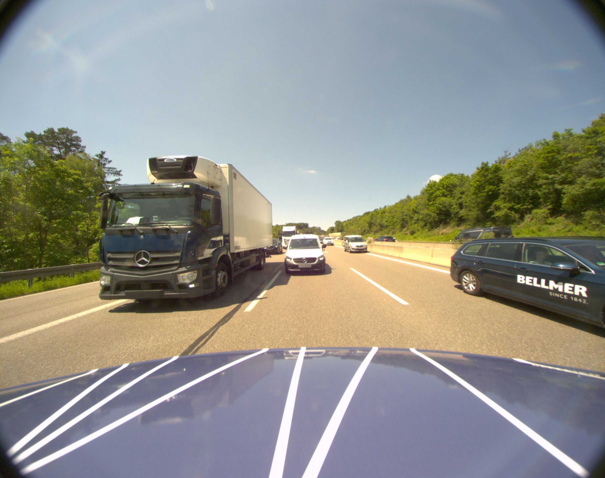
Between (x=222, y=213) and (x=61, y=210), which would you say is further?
(x=61, y=210)

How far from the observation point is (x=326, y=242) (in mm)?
42621

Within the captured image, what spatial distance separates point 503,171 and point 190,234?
57953mm

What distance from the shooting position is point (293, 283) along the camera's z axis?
26.1 ft

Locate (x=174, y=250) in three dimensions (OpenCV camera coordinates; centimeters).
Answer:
(-277, 20, 456)

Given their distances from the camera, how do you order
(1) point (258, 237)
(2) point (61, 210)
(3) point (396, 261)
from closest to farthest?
(1) point (258, 237)
(3) point (396, 261)
(2) point (61, 210)

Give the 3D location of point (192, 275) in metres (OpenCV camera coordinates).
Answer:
(-2.46, 0.75, 4.71)

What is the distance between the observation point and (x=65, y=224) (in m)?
18.7

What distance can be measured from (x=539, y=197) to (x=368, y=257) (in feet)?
136

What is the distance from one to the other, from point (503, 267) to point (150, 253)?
775 cm

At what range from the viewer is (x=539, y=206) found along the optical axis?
35737 millimetres

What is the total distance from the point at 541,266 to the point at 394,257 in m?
12.5

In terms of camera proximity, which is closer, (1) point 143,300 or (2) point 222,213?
(1) point 143,300

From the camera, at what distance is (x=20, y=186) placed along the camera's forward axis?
16.2 meters

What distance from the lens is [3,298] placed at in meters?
6.47

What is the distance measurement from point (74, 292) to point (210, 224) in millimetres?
6876

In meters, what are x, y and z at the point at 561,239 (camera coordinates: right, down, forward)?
(32.79, -0.26, 26.97)

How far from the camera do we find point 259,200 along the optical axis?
10459 millimetres

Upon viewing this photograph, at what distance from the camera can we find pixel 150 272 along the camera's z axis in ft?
14.8

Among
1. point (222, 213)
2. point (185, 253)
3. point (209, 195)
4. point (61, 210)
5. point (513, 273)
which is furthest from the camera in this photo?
point (61, 210)

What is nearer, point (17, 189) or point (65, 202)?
point (17, 189)

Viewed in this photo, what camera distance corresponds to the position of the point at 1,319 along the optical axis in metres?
4.95

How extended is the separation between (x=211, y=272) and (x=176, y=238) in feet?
3.78
